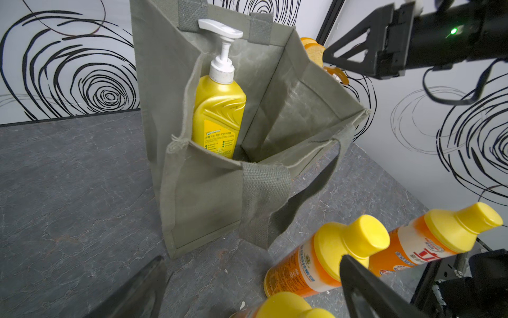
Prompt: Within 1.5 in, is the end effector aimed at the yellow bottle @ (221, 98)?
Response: No.

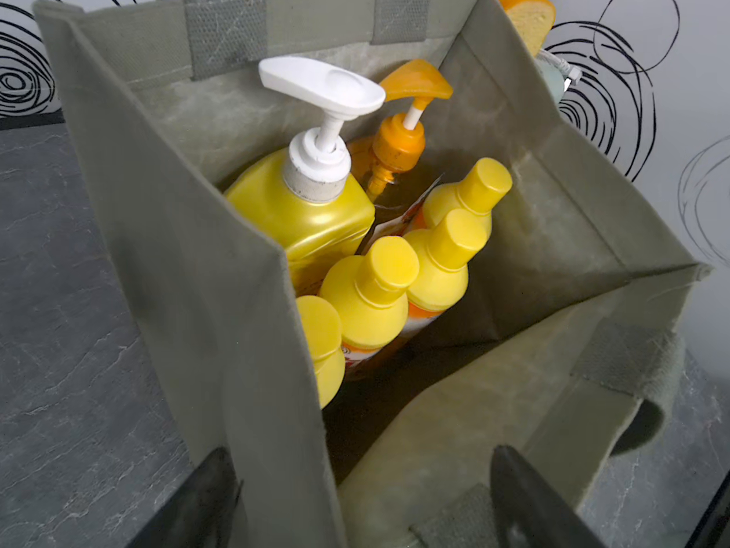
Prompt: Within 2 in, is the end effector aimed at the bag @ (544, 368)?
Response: No.

